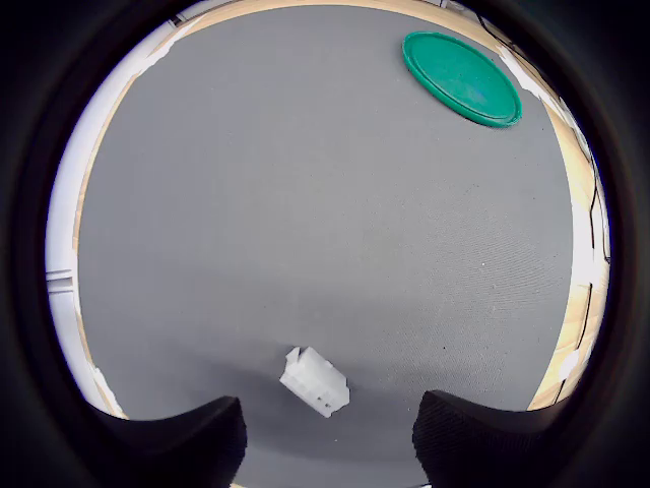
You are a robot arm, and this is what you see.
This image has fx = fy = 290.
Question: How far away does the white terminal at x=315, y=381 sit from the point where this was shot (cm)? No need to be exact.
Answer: 9 cm

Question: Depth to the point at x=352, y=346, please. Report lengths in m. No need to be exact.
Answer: 0.11 m

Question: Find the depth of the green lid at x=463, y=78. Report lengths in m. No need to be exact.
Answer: 0.11 m

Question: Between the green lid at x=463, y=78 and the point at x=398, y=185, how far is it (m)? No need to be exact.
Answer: 0.09 m

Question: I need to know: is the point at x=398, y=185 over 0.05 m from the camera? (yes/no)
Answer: Yes

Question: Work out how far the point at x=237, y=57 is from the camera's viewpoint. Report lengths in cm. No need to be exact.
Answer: 12 cm

